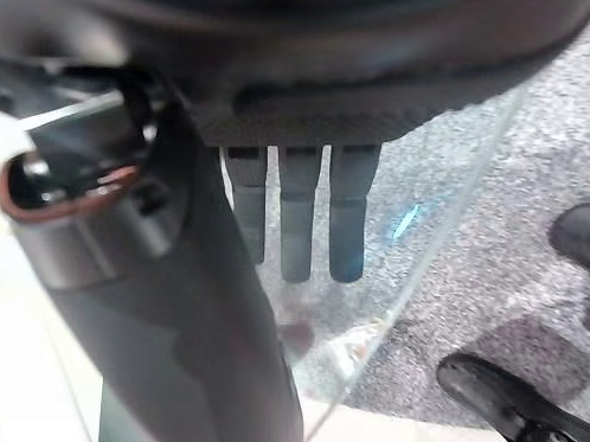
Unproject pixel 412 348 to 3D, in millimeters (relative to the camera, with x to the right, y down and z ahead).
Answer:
(185, 202, 571)

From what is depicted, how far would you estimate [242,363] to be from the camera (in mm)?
77

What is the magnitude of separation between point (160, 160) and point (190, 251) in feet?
0.05

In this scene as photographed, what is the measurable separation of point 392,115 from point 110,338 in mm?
65

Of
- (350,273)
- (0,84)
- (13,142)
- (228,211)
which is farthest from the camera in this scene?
(13,142)

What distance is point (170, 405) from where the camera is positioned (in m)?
0.07

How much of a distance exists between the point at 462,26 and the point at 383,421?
670mm

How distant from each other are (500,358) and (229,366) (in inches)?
22.17

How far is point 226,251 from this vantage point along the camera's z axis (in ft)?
0.22

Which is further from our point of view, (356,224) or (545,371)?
(545,371)

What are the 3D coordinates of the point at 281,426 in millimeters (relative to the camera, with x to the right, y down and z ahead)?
(-4, 57, 97)

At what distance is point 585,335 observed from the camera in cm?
47.6

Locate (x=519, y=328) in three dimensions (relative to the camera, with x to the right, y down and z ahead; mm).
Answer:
(306, 148, 510)

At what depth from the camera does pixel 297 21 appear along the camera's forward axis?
0.05m

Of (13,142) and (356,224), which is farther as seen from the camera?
(13,142)

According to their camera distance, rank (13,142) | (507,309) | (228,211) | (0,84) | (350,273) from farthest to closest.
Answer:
(507,309) > (13,142) > (350,273) > (228,211) > (0,84)

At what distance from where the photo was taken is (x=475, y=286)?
0.53m

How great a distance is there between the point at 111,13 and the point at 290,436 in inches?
4.28

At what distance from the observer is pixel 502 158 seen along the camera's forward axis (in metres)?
0.50

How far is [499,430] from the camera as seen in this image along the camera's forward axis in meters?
0.48

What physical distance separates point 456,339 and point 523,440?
140 mm

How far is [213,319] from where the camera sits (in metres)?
0.07

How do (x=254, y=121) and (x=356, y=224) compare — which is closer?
(x=254, y=121)
